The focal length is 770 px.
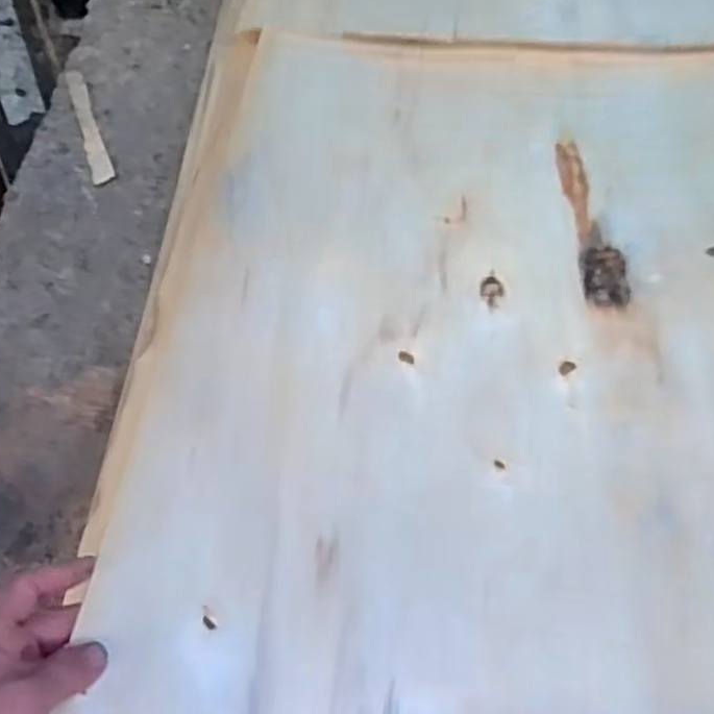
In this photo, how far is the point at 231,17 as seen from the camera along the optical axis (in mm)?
1012

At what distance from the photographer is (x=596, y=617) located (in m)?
0.562

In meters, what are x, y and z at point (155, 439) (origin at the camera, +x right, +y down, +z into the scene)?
(-0.133, 0.054, 0.489)

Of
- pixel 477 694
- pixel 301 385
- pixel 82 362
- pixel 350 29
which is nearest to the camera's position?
pixel 477 694

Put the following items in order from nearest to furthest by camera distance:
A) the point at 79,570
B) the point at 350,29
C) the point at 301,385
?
the point at 79,570, the point at 301,385, the point at 350,29

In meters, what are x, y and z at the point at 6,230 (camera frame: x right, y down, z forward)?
(-0.410, -0.147, 0.857)

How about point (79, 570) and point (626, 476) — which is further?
point (626, 476)

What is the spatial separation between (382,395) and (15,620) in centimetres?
35.8

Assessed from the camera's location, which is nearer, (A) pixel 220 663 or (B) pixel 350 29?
(A) pixel 220 663

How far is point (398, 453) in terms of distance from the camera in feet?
2.015

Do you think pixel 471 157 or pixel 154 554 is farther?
pixel 471 157

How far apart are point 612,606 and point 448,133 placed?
52.6cm

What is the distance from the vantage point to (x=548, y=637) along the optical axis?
548 millimetres

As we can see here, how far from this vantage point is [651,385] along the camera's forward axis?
0.687 meters

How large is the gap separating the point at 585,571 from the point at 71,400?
1.541 feet

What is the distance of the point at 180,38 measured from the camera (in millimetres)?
1067

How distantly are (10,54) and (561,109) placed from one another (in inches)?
32.51

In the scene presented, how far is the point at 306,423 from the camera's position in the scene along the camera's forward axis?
1.953 feet

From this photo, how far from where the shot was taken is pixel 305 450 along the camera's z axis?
0.578m

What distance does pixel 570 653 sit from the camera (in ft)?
1.784

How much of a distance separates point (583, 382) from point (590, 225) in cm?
18.9

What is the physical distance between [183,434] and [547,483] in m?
0.288

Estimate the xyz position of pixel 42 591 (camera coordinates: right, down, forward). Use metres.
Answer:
(-0.162, 0.121, 0.373)
